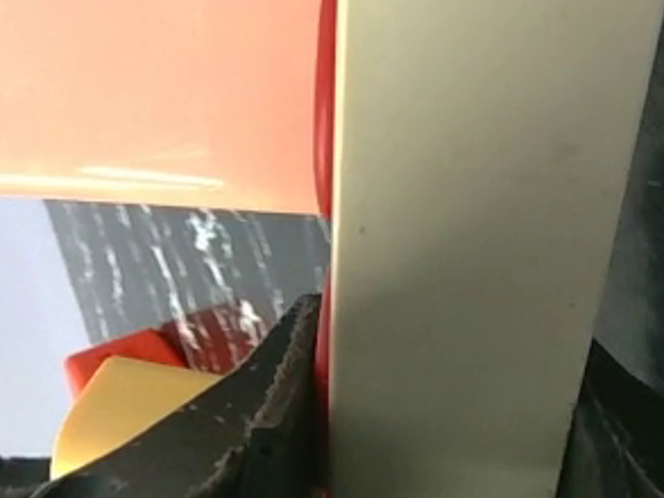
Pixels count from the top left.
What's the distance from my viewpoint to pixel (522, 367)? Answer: The depth is 97 millimeters.
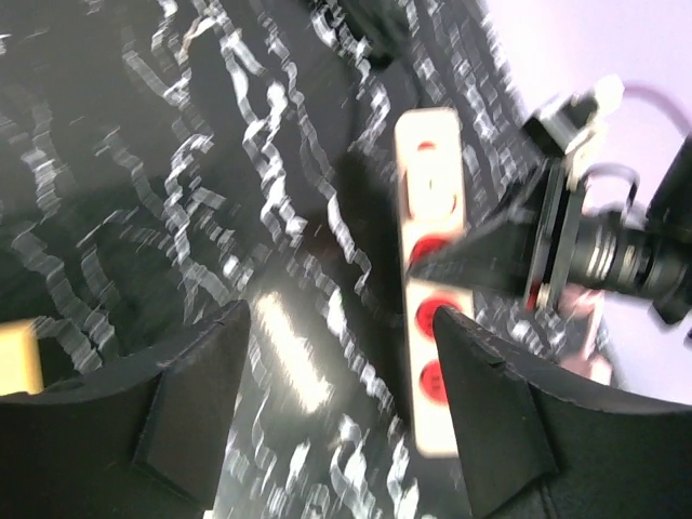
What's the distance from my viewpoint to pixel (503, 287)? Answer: The depth is 291 millimeters.
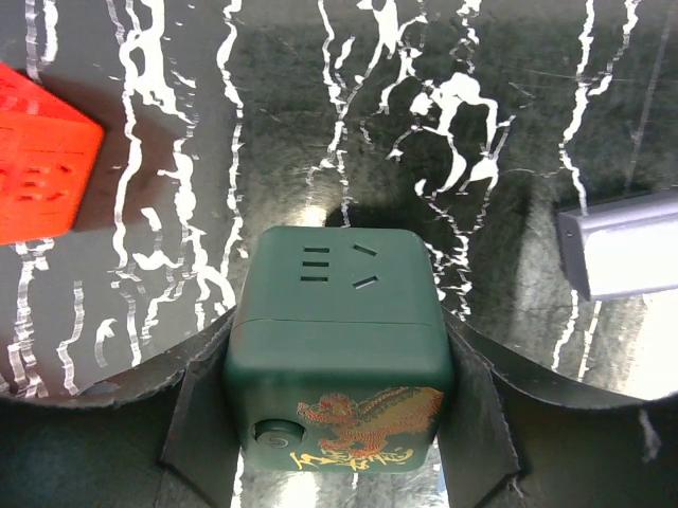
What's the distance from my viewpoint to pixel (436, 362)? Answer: The depth is 97 millimeters.
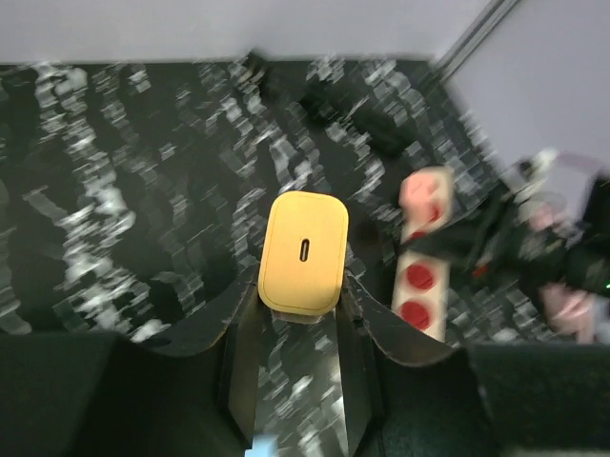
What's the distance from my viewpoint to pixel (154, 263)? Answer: The depth is 358 millimeters.
